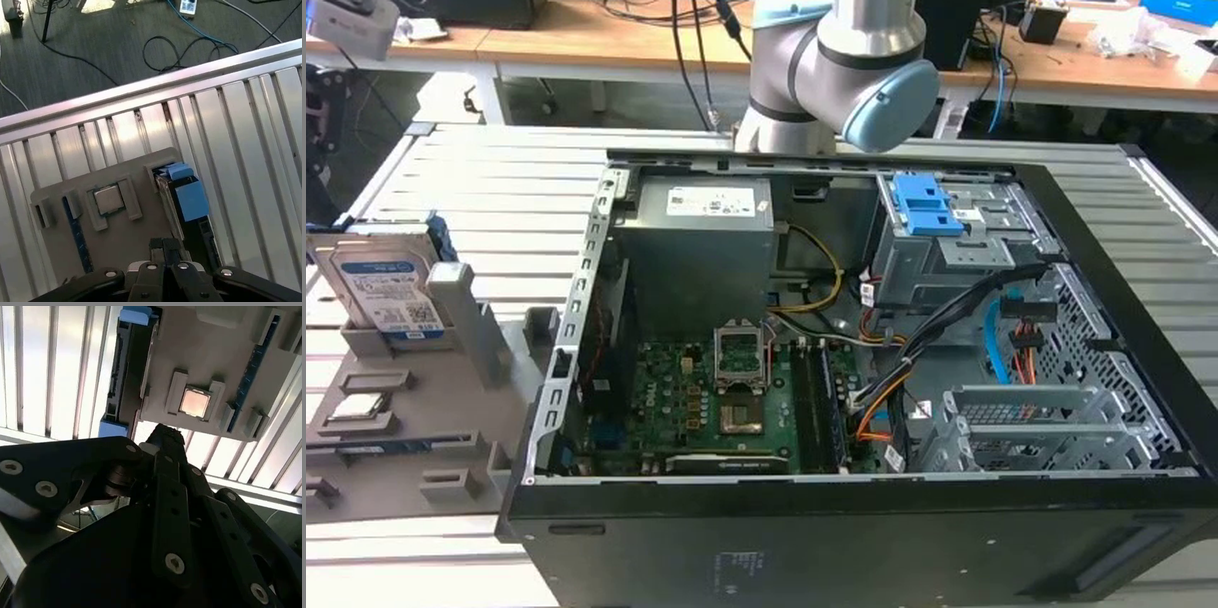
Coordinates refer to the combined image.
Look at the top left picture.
Depth ordering question: the disk seen at x=191, y=199 in front of the grey holder seen at x=130, y=169 relative to the camera?

yep

I'd like the distance from the camera to pixel x=60, y=65. [cm] Reply in plain English.

Along the camera's viewing axis, pixel x=60, y=65 is 118.9 centimetres out.

Which of the two, pixel x=104, y=16 or pixel x=244, y=118, is further from the camera? Reply in plain English.

Between pixel x=104, y=16 and pixel x=244, y=118, the greater distance from the camera belongs to pixel x=104, y=16.

Depth reading at pixel x=279, y=226? [cm] Reply in plain English.

The image puts pixel x=279, y=226 at a depth of 34.9 centimetres.

What distance separates the grey holder seen at x=130, y=169 from pixel x=299, y=135? [cm] Reply in plain English.

The direct distance between the grey holder seen at x=130, y=169 and pixel x=299, y=135 works out to 24.3 centimetres.

Depth to pixel x=299, y=135, please. [cm] Reply in plain English.

Looking through the camera, pixel x=299, y=135 is about 35.6 centimetres away.

Camera-to-pixel x=271, y=178 range? [cm] Reply in plain English.

Along the camera's viewing axis, pixel x=271, y=178 is 35.3 centimetres out.

Guess how far pixel x=11, y=287 is from the lens. [cm] Reply in plain English.

Looking through the camera, pixel x=11, y=287 is about 33.3 centimetres away.

